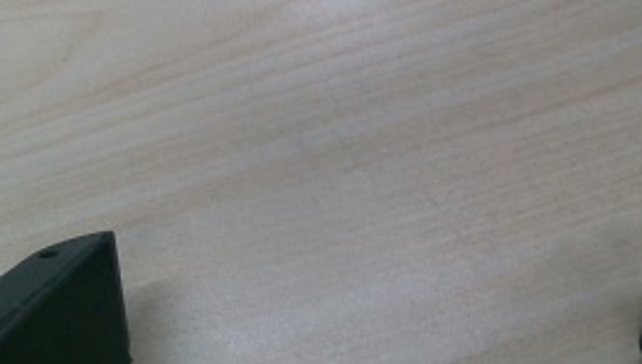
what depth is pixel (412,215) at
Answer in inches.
4.4 inches
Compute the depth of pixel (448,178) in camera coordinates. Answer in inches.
4.6 inches
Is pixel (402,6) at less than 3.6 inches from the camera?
nope
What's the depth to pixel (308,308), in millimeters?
103 millimeters
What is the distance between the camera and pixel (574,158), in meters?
0.119 meters
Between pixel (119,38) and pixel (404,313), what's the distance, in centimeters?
9.8 centimeters
